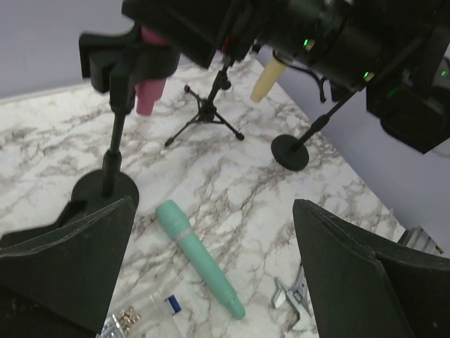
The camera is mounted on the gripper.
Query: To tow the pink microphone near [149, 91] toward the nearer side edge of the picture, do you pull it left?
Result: yes
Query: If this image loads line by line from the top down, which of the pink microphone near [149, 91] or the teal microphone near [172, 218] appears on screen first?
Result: the pink microphone
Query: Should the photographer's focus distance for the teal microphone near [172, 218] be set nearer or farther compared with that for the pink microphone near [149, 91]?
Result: farther
